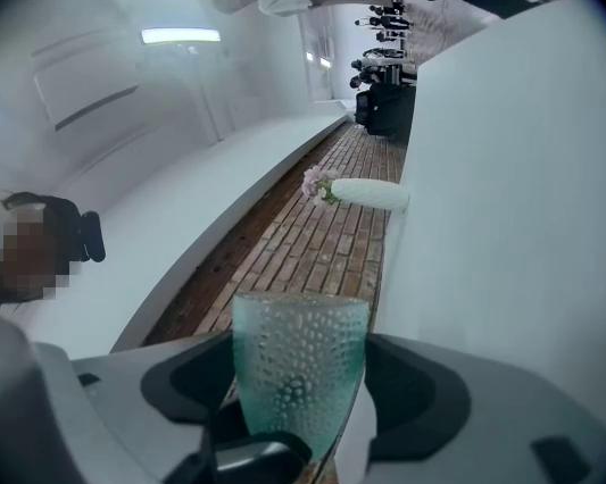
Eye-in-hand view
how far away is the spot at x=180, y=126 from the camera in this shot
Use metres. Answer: 1.653 metres
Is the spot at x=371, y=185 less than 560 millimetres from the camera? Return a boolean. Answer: true
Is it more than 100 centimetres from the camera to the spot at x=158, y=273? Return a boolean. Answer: false
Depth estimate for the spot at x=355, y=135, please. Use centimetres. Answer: 184.1 centimetres
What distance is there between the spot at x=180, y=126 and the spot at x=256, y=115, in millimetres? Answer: 1453 millimetres
